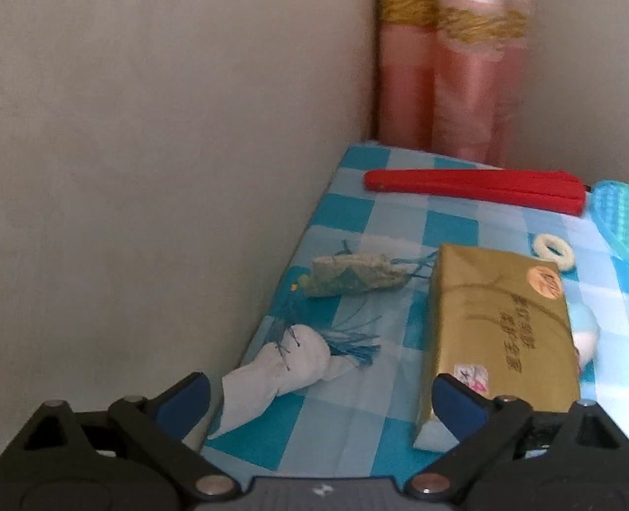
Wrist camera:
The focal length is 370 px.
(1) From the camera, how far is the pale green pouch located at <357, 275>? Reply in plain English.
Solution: The distance from the camera to the pale green pouch located at <357, 275> is 0.270 meters.
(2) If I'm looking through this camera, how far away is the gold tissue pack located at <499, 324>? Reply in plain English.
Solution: In camera coordinates, the gold tissue pack located at <499, 324> has a depth of 0.195 meters.
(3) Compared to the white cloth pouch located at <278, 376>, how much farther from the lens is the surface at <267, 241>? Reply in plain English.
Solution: With the white cloth pouch located at <278, 376> set to zero depth, the surface at <267, 241> sits at 0.056 meters.
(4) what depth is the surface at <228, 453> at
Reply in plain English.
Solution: The distance from the camera to the surface at <228, 453> is 0.209 meters.
